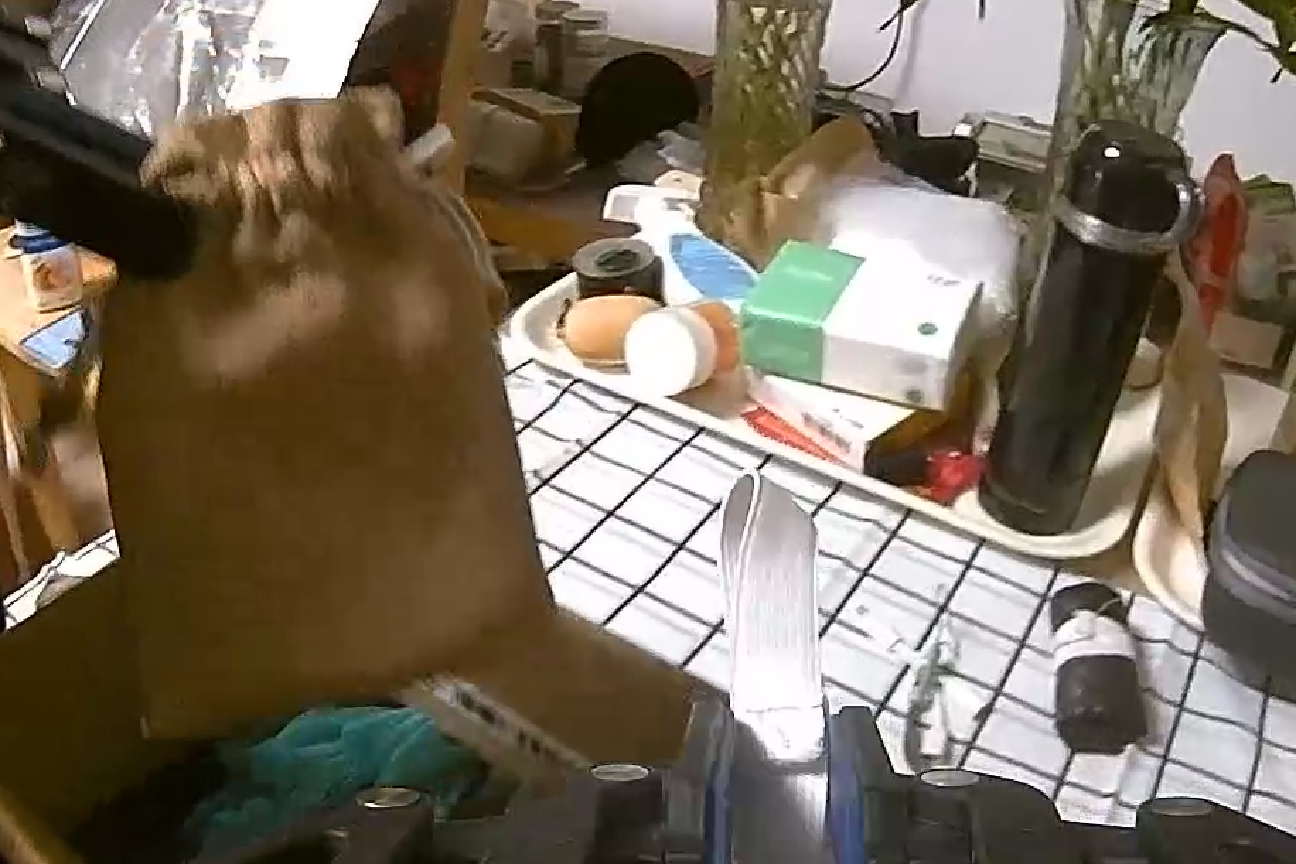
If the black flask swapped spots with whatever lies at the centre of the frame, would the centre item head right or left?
right
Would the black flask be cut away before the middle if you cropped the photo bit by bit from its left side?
no
